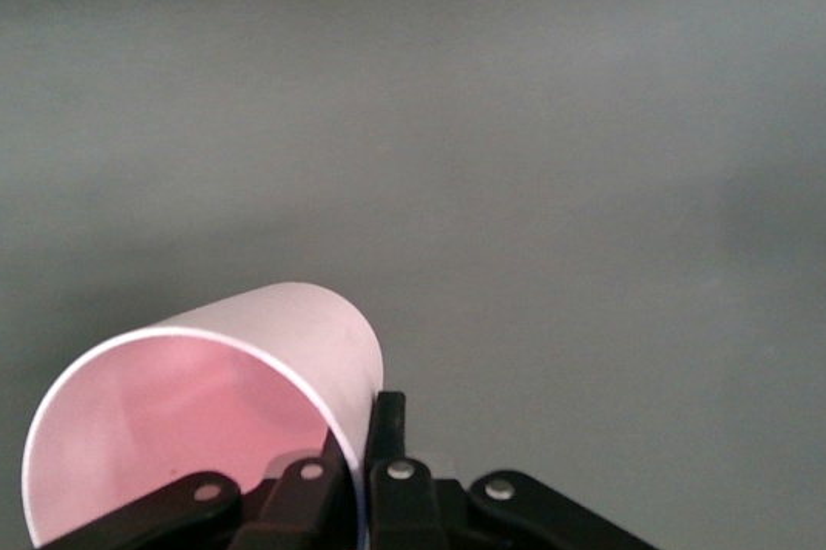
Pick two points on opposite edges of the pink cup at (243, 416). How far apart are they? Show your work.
Actual span ≈ 7.9 cm
Edge pixels: (39, 407), (367, 423)
Apparent span = √((367 − 39)² + (423 − 407)²) = 328 px
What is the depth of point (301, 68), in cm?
46.5
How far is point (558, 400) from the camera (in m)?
0.54
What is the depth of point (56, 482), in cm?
14.6
